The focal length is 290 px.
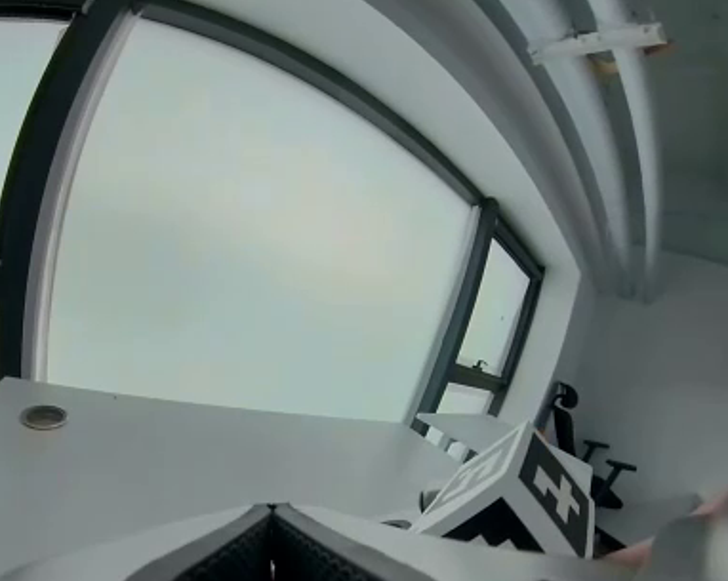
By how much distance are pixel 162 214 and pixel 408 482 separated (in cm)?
84.9

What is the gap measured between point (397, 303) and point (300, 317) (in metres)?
0.457

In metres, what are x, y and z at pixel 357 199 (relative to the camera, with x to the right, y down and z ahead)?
(-0.016, -0.327, 1.064)

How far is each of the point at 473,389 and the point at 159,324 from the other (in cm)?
176.8

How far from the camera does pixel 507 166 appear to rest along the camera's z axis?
1.202 metres

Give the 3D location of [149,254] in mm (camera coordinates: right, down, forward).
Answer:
(-555, -127, 640)

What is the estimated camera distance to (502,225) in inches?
63.69

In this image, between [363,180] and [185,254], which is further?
[363,180]

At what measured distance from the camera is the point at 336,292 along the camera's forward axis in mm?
1040

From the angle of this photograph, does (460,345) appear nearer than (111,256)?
No

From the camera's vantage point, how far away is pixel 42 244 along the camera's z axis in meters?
0.428

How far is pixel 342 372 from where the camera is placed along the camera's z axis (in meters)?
1.100

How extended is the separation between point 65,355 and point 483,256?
171.5cm

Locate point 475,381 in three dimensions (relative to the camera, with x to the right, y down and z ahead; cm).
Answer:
(69.0, 51.7, 171.6)

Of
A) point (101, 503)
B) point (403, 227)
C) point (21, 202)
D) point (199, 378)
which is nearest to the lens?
point (101, 503)

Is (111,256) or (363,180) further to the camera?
(363,180)

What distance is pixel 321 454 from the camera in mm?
416

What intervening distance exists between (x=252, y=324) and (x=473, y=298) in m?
1.078

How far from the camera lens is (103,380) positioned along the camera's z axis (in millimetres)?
555

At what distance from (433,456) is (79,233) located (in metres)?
1.026

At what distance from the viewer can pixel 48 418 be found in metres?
0.195

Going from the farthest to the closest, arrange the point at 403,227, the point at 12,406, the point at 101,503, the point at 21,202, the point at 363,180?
the point at 403,227
the point at 363,180
the point at 21,202
the point at 12,406
the point at 101,503

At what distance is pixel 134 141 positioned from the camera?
59.4 cm
